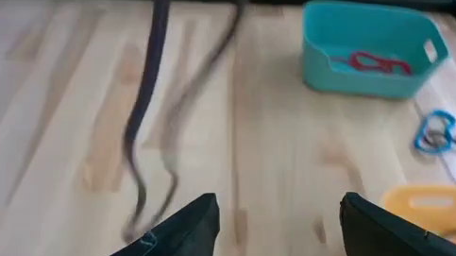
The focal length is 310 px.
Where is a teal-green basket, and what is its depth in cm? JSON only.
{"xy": [369, 46], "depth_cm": 39.9}
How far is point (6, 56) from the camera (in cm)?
36.3
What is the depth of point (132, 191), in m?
0.266
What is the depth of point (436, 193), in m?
0.220
